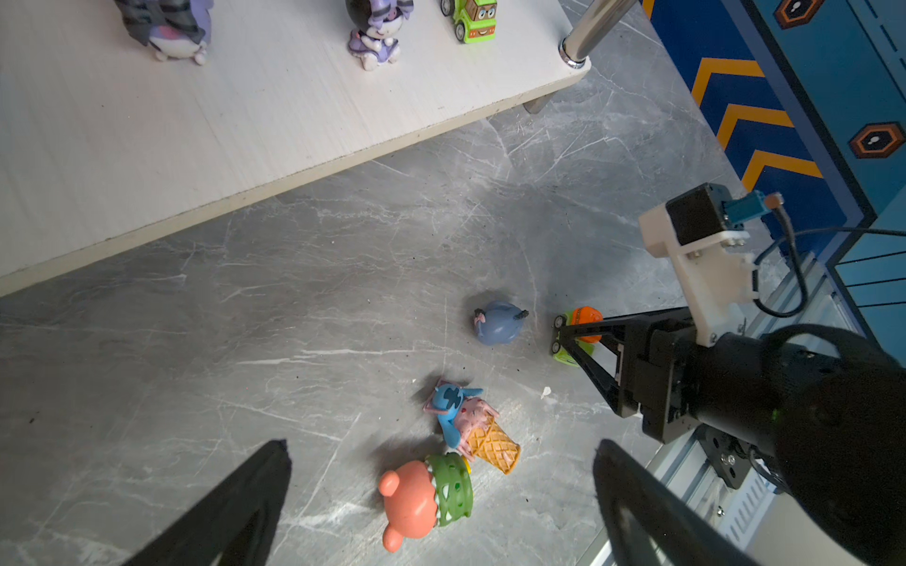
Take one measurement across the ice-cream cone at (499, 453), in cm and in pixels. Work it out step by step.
True span ≈ 3.9 cm
Edge pixels: (476, 428), (513, 468)
Apparent span = √((513 − 476)² + (468 − 428)²) = 54 px
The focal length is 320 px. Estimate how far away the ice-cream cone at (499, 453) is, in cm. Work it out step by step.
Distance = focal length × true span ÷ apparent span = 320 × 3.9 ÷ 54 = 23.1 cm
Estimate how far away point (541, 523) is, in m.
0.269
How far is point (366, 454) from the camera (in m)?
0.233
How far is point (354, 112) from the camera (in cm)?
21.2
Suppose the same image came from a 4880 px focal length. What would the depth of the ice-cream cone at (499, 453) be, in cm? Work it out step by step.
Distance = focal length × true span ÷ apparent span = 4880 × 3.9 ÷ 54 = 352.4 cm
